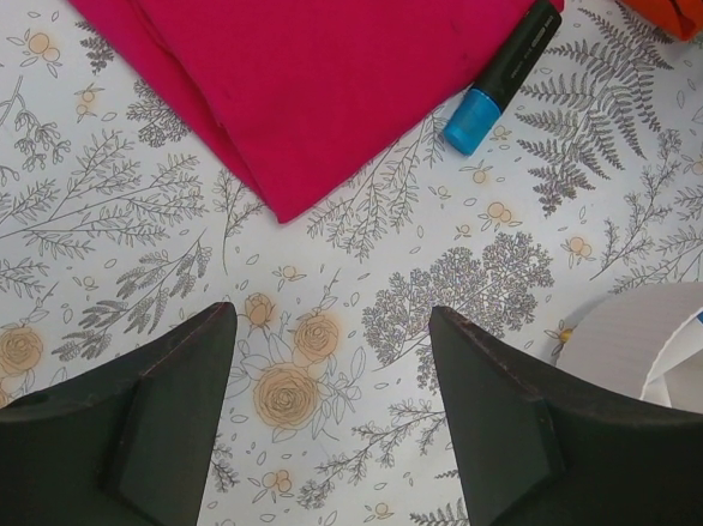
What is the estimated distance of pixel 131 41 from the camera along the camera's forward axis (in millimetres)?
269

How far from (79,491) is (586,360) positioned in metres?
0.260

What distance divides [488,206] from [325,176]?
11.0 centimetres

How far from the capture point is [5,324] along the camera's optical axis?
268 millimetres

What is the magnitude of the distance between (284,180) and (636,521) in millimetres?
245

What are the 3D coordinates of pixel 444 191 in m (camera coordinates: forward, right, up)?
(0.304, 0.060, 0.046)

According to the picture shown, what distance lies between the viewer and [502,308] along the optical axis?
30.7 cm

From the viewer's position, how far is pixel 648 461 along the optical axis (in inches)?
1.95

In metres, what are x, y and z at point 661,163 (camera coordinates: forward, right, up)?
(0.324, 0.212, 0.068)

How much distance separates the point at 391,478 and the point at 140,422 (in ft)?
0.817

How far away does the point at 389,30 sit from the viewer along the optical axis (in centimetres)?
28.1

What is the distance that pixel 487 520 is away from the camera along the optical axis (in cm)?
9.7

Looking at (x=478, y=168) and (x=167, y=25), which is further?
(x=478, y=168)

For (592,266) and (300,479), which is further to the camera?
(592,266)

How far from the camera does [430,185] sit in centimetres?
30.3

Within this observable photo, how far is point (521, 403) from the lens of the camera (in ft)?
0.257

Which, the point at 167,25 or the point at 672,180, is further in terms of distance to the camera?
the point at 672,180

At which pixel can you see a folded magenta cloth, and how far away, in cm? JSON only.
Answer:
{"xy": [323, 62], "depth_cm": 27.3}

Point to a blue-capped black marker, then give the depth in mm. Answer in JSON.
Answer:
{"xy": [502, 76], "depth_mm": 290}
